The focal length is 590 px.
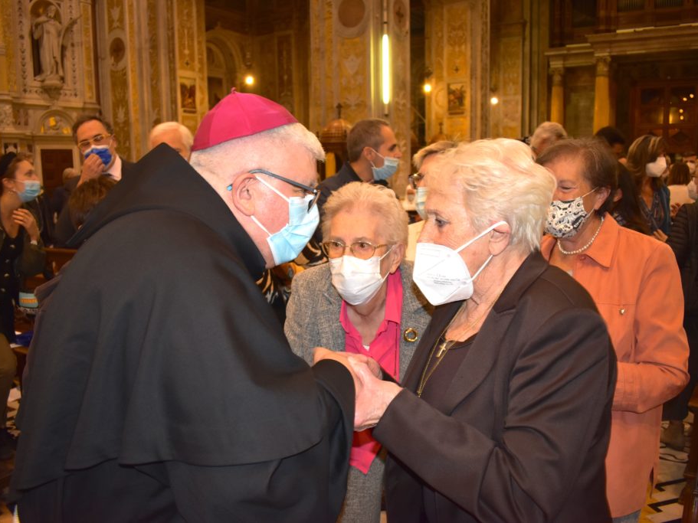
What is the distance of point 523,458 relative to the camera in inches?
56.1

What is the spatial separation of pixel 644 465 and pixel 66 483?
196 centimetres

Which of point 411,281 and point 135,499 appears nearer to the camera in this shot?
point 135,499

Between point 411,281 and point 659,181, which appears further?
point 659,181

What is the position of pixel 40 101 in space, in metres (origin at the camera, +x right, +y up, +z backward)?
(-6.62, 3.44, -12.53)

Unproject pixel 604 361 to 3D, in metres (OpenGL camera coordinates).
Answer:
(0.64, -0.25, -1.50)

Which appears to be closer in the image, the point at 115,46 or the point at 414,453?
the point at 414,453

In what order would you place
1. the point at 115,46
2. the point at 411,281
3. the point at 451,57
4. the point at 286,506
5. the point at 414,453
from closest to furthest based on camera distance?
the point at 286,506 < the point at 414,453 < the point at 411,281 < the point at 115,46 < the point at 451,57

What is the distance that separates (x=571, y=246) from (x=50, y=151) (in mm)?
12854

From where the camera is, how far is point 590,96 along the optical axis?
20945mm

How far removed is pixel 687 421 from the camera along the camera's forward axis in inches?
201

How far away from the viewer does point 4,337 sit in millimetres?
4153

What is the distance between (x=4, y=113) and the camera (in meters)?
11.8

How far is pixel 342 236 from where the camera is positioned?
8.57ft

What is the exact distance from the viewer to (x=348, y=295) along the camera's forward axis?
2.55 m

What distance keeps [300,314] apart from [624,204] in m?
2.00

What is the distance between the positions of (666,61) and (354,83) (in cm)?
1417

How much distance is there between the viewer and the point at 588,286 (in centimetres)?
237

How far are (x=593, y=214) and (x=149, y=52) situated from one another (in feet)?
36.4

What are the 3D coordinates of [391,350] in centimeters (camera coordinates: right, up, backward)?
(19, -39, -260)

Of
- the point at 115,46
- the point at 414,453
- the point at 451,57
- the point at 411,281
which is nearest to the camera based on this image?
the point at 414,453

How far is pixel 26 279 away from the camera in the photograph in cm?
447

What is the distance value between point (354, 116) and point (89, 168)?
273 inches
